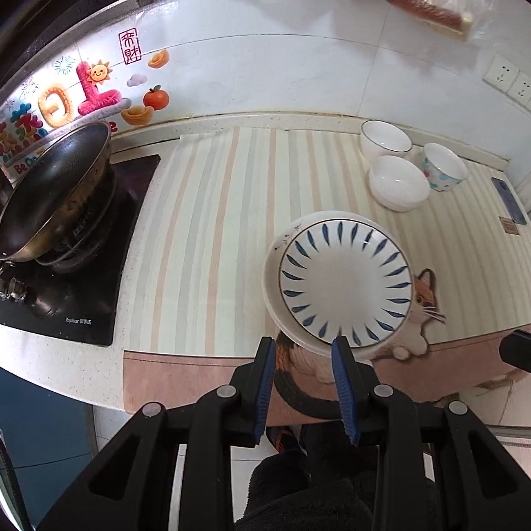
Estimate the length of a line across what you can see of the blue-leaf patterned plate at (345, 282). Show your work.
True size ≈ 18.0 cm
Edges: (279, 269), (412, 295)
Size in the image = sqrt((412 - 279)^2 + (295 - 269)^2) = 136 px
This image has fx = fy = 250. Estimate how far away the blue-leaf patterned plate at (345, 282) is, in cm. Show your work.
Depth = focal length * true size / size in the image = 250 * 18.0 / 136 = 33.1 cm
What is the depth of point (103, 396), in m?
0.253
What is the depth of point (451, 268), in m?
0.392
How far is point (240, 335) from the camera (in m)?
0.316
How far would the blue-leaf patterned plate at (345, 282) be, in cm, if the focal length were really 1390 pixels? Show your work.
Depth = focal length * true size / size in the image = 1390 * 18.0 / 136 = 184.0 cm
